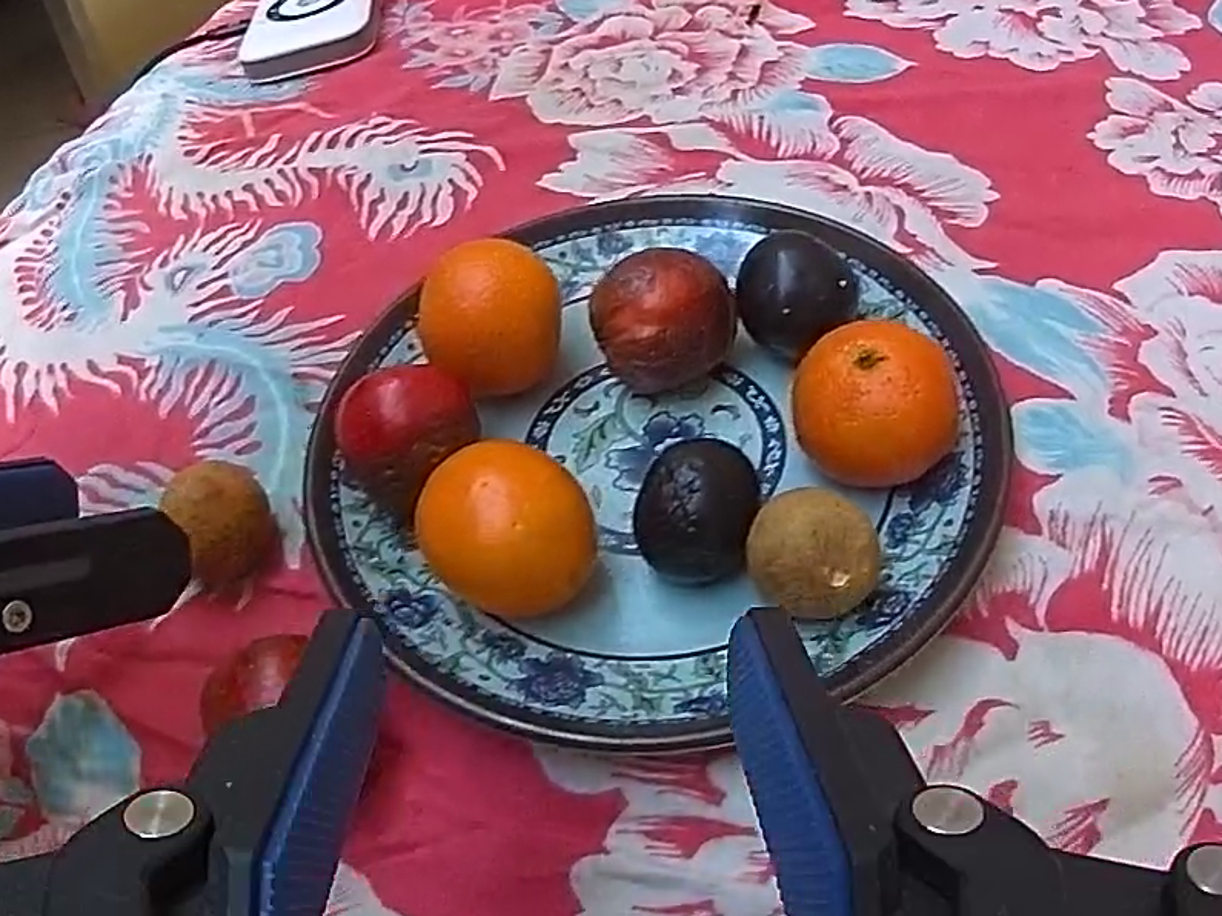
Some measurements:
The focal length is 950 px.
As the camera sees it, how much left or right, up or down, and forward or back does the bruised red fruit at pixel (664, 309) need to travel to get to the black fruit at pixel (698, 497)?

Right 0.3 centimetres, then down 3.6 centimetres, then back 2.9 centimetres.

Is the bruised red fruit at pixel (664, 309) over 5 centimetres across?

Nope.

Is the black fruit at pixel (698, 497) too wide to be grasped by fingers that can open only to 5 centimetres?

Nope.

